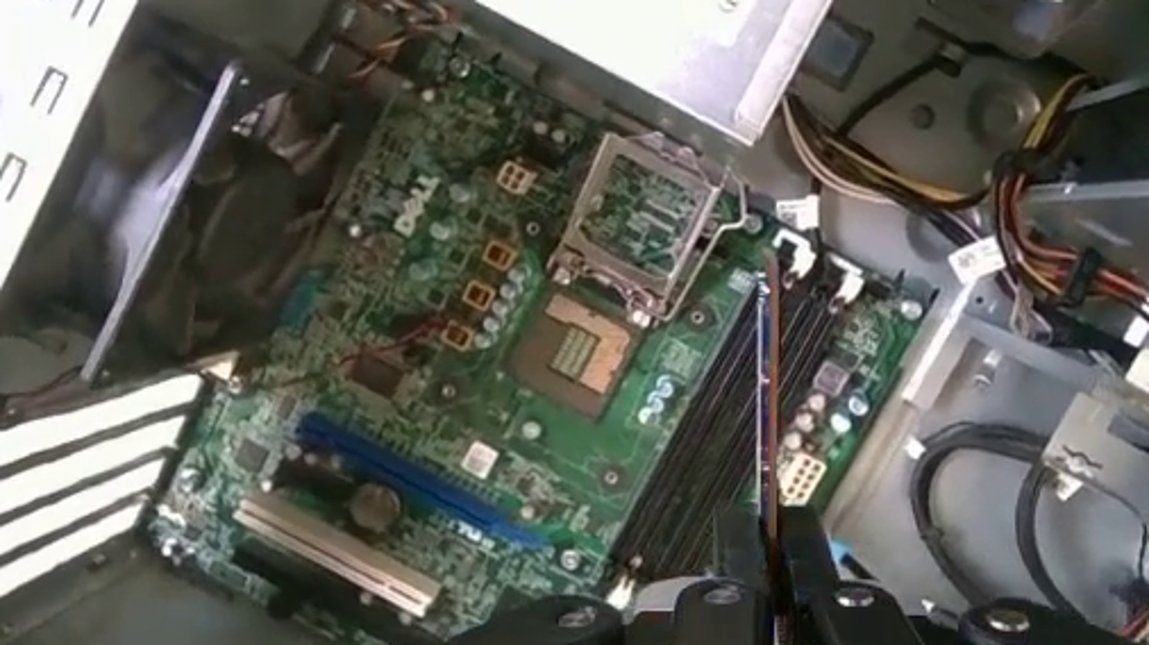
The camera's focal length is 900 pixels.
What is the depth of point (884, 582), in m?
0.383
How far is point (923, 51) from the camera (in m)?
0.360
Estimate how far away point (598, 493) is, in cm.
36.8
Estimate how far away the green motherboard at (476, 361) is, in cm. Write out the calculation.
True size ≈ 19.6 cm
Edges: (377, 549), (601, 127)
Size in pixels = √((601 - 377)² + (549 - 127)²) = 478 px
Distance from the camera = focal length · true size / size in pixels = 900 · 19.6 / 478 = 36.9 cm
